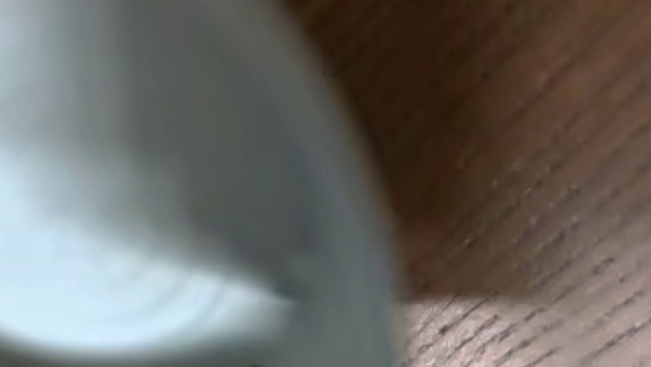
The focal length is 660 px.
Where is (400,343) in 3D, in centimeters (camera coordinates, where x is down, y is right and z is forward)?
(2.7, 1.3, 11.3)

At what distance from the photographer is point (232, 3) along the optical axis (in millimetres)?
100

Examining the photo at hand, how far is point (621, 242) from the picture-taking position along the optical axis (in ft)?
0.33

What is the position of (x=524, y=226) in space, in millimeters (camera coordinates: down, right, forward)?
(7, 31, 104)

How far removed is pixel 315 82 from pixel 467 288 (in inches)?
1.65

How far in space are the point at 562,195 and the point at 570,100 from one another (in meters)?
0.01

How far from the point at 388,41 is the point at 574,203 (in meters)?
0.04

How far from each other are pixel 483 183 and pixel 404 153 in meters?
0.01

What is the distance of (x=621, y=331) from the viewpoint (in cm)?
10.5

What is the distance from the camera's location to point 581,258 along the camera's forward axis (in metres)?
0.10

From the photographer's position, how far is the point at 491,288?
0.353 ft

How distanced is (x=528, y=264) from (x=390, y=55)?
0.130 ft

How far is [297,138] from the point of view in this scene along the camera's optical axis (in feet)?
0.34

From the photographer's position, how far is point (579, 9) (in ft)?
0.31

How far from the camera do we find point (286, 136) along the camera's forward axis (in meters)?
0.10

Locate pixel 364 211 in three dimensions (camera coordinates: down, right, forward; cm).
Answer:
(0.5, 0.6, 10.6)

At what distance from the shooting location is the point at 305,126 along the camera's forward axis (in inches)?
4.05

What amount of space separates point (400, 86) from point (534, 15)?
0.02 m
